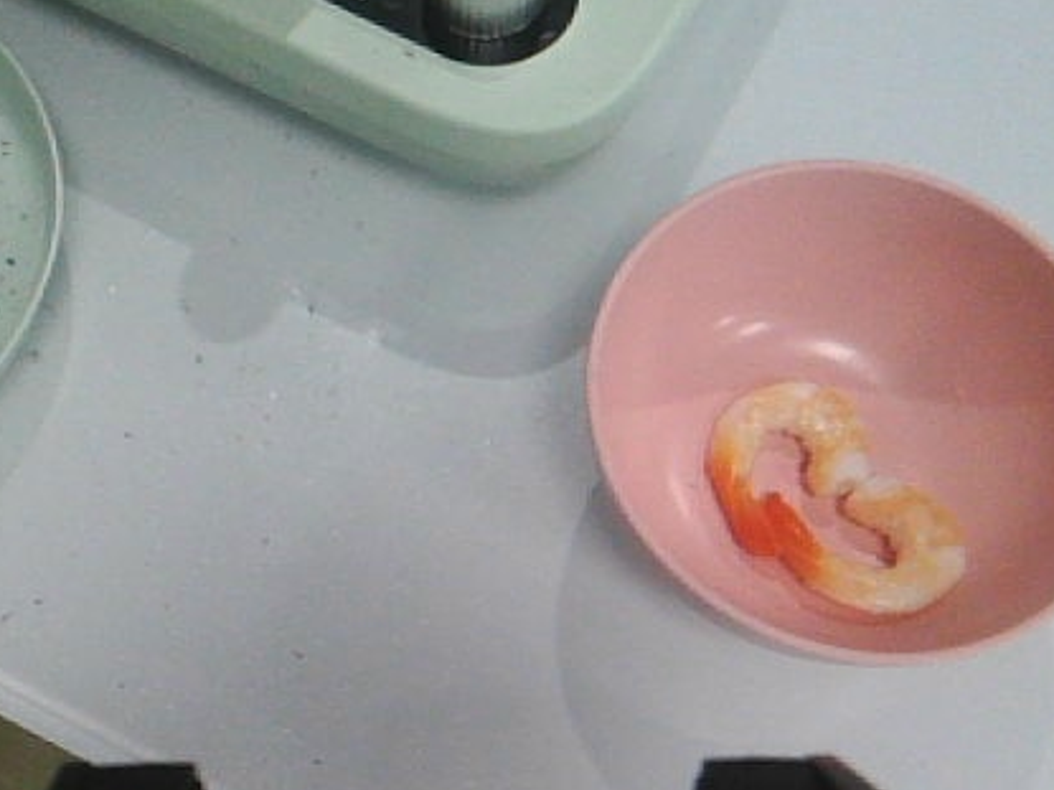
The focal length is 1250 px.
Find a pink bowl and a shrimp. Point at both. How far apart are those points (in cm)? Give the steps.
Pink bowl: at (867, 280), depth ≈ 34.9 cm
Shrimp: at (811, 412), depth ≈ 35.5 cm
Difference across the image ≈ 3.8 cm
Depth difference = 35.5 − 34.9 = 0.6 cm
Straight-line distance = √(difference across the image² + depth difference²) = √(3.8² + 0.6²) = 3.8 cm
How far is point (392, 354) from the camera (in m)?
0.374
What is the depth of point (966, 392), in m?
0.348
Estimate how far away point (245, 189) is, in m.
0.390
